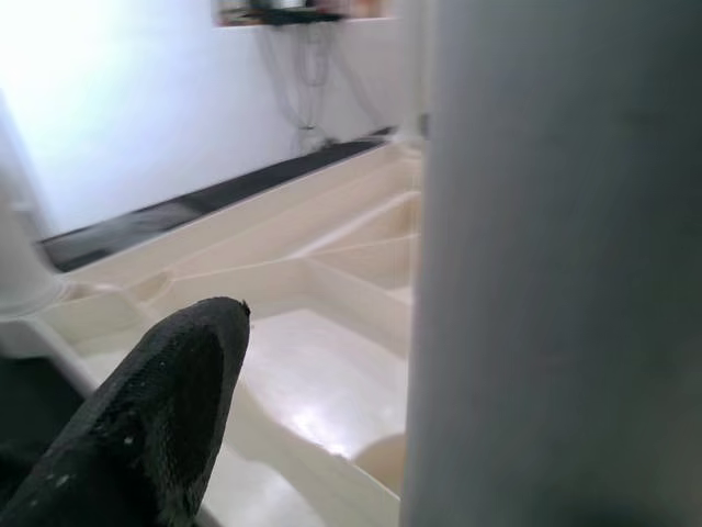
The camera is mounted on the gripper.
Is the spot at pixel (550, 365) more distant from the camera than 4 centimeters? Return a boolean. true
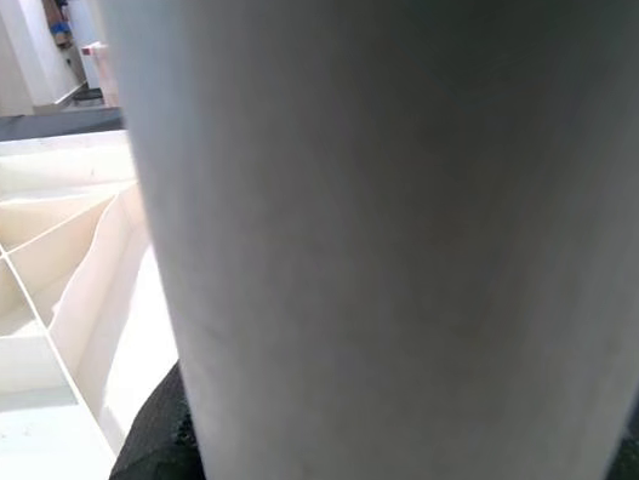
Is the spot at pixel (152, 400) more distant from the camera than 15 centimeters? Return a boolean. false
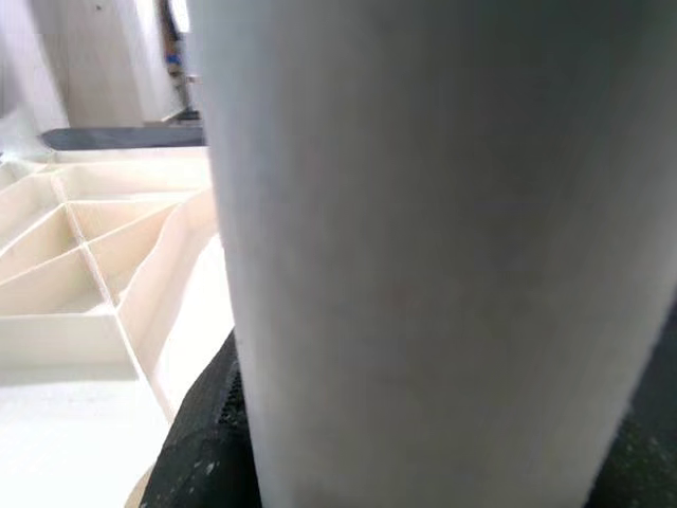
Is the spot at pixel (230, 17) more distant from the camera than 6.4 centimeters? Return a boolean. false
